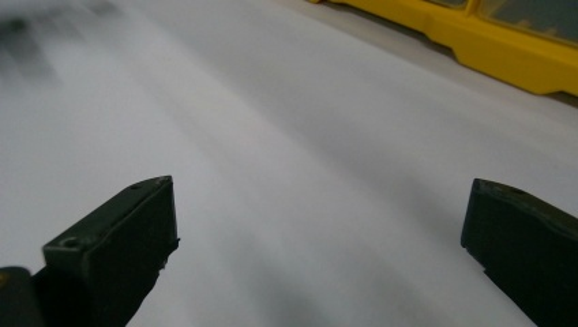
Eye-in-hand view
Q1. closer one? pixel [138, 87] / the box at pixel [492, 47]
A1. From the camera's viewpoint, the closer of pixel [138, 87] and the box at pixel [492, 47] is the box at pixel [492, 47].

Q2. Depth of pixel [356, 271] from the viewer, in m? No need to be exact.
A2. In camera coordinates, pixel [356, 271] has a depth of 0.13m.

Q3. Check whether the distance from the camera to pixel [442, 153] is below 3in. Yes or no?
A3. No.

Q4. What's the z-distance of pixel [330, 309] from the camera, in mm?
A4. The depth of pixel [330, 309] is 117mm.

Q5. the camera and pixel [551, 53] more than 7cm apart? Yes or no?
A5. Yes.

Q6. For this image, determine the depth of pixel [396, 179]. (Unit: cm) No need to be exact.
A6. Relative to the camera, pixel [396, 179] sits at a depth of 15cm.

